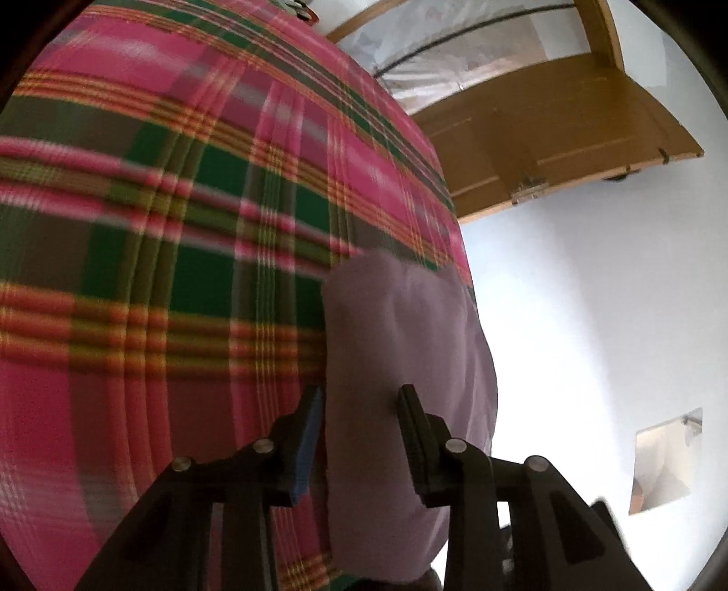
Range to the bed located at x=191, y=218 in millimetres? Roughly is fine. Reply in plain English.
Seen from the camera, the bed located at x=191, y=218 lies at a depth of 119 millimeters.
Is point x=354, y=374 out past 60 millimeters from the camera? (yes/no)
Yes.
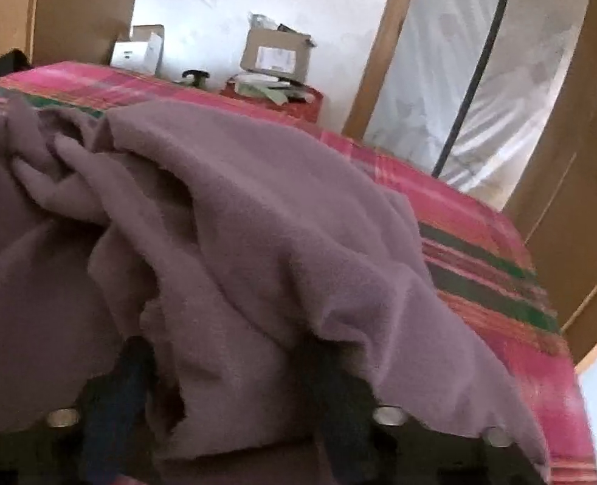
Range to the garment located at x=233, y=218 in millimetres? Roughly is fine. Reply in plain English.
Seen from the camera, the garment located at x=233, y=218 lies at a depth of 115 millimeters.
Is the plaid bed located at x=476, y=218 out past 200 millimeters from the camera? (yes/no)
Yes.
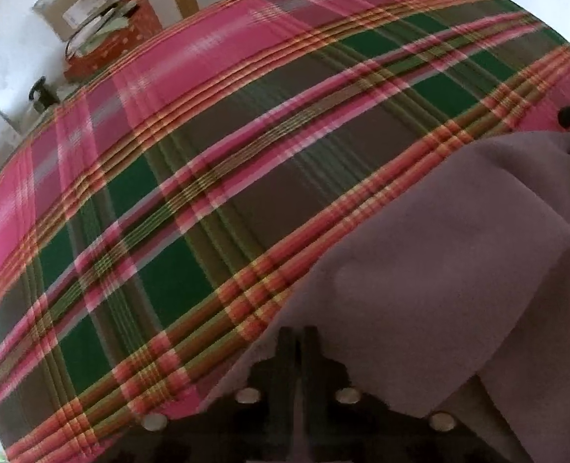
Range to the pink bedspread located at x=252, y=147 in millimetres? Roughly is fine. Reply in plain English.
Seen from the camera, the pink bedspread located at x=252, y=147 lies at a depth of 159 millimeters.
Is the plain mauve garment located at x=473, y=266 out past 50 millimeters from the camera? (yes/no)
Yes.
